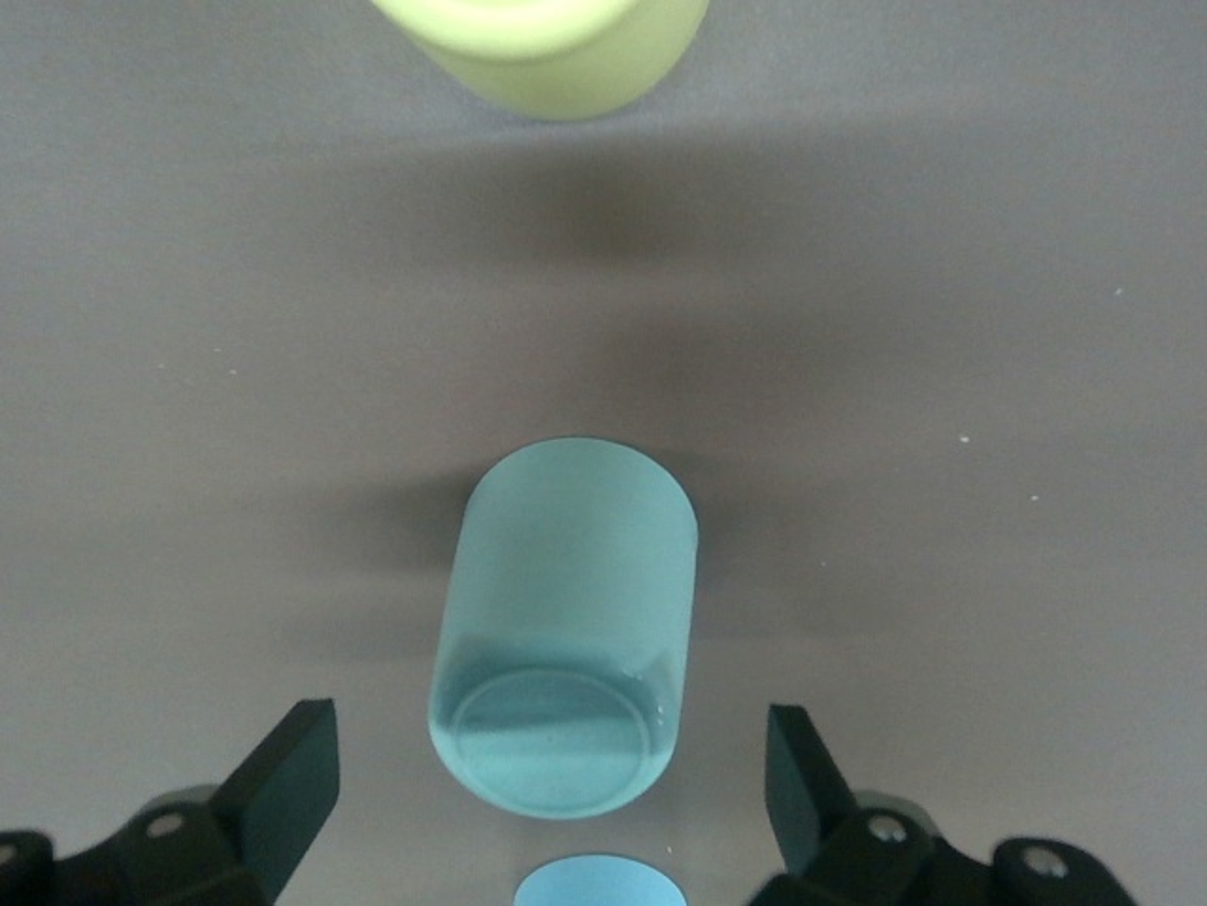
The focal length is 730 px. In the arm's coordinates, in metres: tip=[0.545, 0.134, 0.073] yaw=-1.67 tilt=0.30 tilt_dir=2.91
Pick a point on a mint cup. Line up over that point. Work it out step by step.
Mint cup: at (566, 633)
Spot straight below the gripper: (560, 721)
Offset right in the image ≈ 0.002 m
Offset up in the image ≈ 0.024 m
Image right, in the arm's axes = (cos(yaw), sin(yaw)) = (cos(-1.67), sin(-1.67)) = (-0.099, -0.995)
Image up, in the arm's axes = (-sin(yaw), cos(yaw)) = (0.995, -0.099)
Move = offset right × image right + offset up × image up = 0.002 × (-0.099, -0.995) + 0.024 × (0.995, -0.099) = (0.024, -0.004) m
Target = tip + move = (0.545, 0.134) + (0.024, -0.004) = (0.569, 0.130) m
Distance to move = √(0.024² + (-0.004)²) = 0.024 m
Lined up to begin with (within 0.02 m)? 0.024 ≥ 0.02, so no
